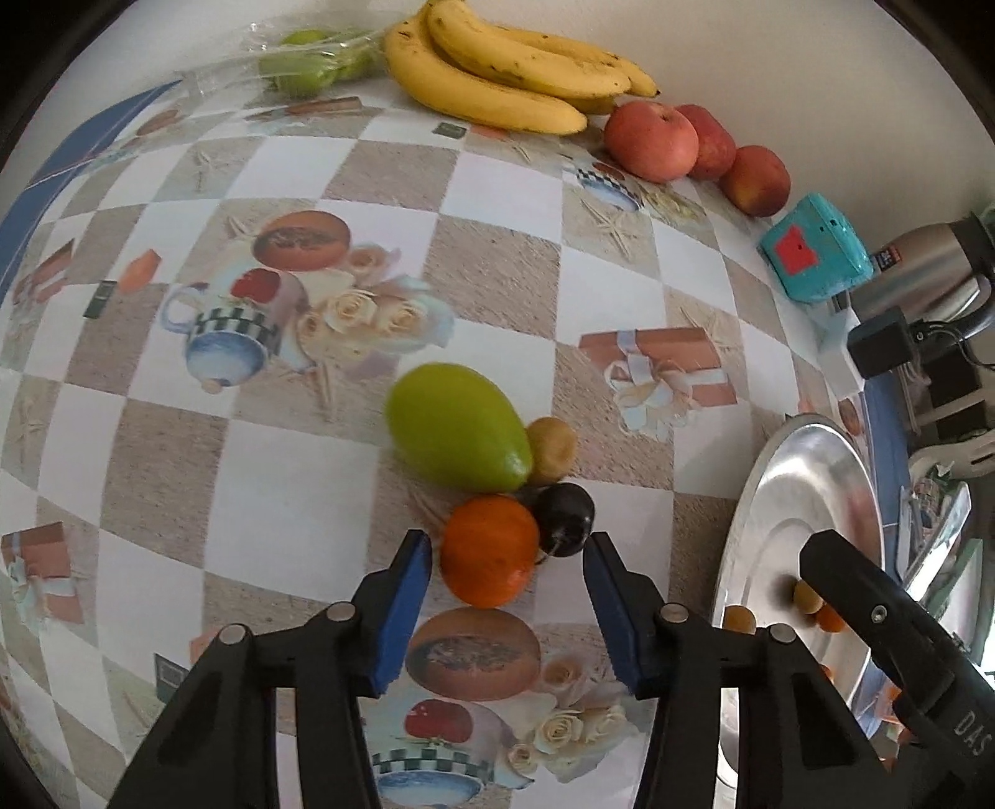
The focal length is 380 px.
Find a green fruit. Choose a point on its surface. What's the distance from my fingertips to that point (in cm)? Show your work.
Where the fingertips would meet: pixel (503, 538), depth ≈ 13.1 cm
Green fruit: pixel (458, 430), depth ≈ 11.6 cm
Forward = object depth − fingertip depth = 11.6 − 13.1 = -1.5 cm
Right of the fingertips ≈ -1.4 cm
Down from the fingertips ≈ -3.7 cm
Total distance = √(forward² + right² + down²) = √((-1.5)² + (-1.4)² + (-3.7)²) = 4.2 cm
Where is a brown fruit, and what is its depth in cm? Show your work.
Position in the image: (551, 436)
Edges: (551, 417), (553, 483)
Apparent size = √((553 − 551)² + (483 − 417)²) = 66 px
True size ≈ 2.4 cm
Depth = focal length × true size / apparent size = 380 × 2.4 / 66 = 13.8 cm
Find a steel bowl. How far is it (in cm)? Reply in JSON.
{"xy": [809, 481], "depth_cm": 20.1}
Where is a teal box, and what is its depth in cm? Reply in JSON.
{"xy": [809, 265], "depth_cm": 22.1}
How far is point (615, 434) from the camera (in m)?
0.168
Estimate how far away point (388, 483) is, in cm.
13.7
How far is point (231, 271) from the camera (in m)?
0.136
